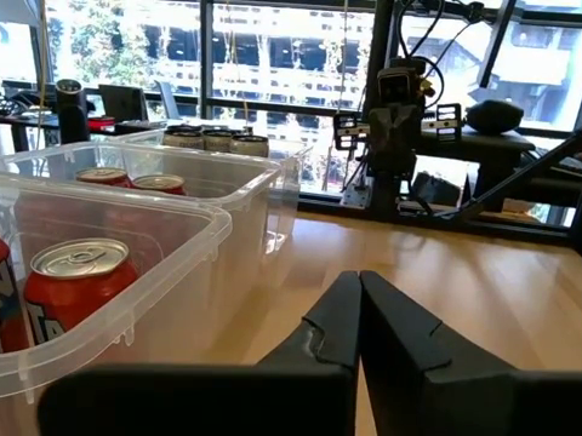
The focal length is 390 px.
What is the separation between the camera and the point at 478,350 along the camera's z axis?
6.2 cm

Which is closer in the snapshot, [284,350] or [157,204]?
[284,350]

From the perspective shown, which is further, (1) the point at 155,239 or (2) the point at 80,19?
(2) the point at 80,19

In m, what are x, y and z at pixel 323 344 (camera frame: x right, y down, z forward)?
(0.005, 0.021, 0.065)

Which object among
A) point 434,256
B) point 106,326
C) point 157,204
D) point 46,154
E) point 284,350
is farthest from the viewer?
point 434,256

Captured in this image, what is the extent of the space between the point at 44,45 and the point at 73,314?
4.099 metres

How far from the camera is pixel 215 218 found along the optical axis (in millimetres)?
291

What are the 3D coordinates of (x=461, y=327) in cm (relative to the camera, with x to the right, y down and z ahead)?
(19.4, 12.5, 43.2)

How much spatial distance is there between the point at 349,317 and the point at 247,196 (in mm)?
284

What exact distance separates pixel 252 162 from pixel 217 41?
330.6 cm

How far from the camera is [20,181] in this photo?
0.345 meters

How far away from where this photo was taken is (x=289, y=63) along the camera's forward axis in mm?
3379

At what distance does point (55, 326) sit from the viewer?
23.7cm

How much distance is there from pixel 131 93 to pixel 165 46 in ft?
4.080

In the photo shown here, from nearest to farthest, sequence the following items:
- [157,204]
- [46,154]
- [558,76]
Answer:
[157,204], [46,154], [558,76]

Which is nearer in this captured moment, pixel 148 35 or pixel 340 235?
pixel 340 235

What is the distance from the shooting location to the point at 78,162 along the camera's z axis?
492mm

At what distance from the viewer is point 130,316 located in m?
0.173

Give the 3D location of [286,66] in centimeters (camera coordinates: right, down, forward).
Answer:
(-3.1, -130.7, 338.7)

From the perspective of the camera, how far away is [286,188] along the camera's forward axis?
53.9 centimetres

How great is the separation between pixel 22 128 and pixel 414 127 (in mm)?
2918

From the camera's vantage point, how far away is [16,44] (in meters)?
3.495

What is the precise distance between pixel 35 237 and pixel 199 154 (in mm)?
217
